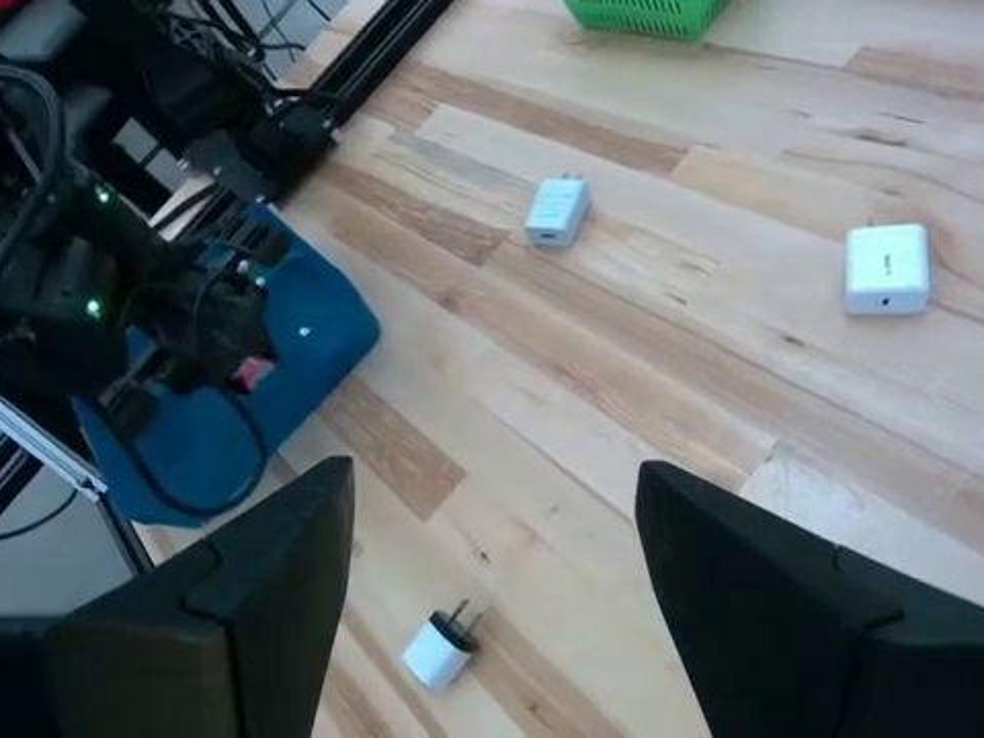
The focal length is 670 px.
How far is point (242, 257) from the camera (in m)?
0.472
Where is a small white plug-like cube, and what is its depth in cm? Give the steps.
Pixel: (888, 249)
Opposite edges: (887, 226), (887, 314)
Apparent size = 314 - 226 = 88 px
Real size ~ 5.1 cm
Distance = focal length * real size / apparent size = 670 * 5.1 / 88 = 38.8 cm
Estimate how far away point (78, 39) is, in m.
0.910
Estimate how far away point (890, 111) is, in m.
0.444
